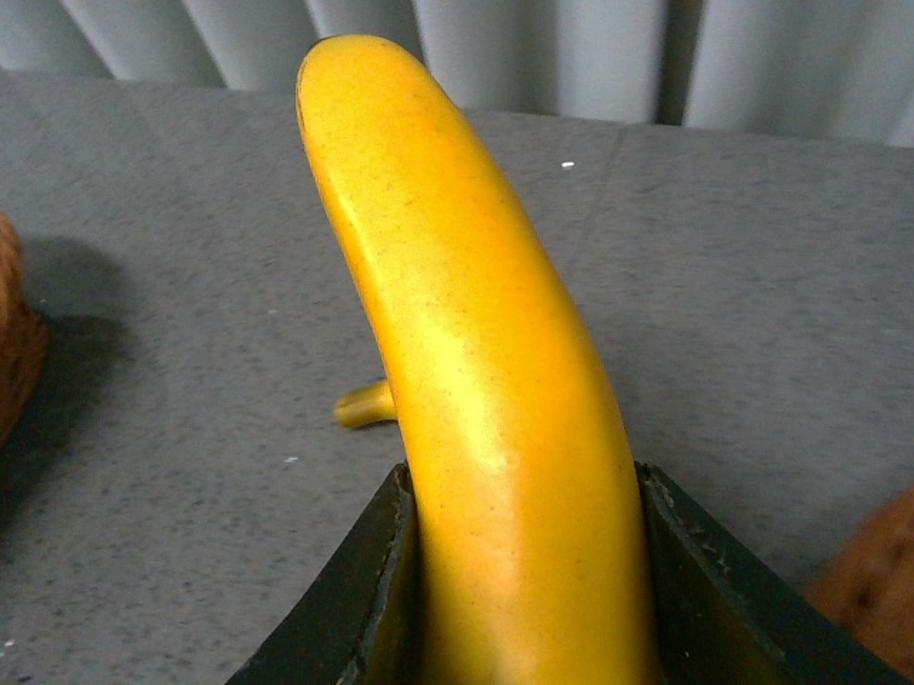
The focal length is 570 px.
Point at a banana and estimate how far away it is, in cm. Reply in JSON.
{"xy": [534, 591], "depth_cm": 7.3}
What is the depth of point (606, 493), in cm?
7.9
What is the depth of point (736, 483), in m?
0.219
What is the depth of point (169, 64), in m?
0.496
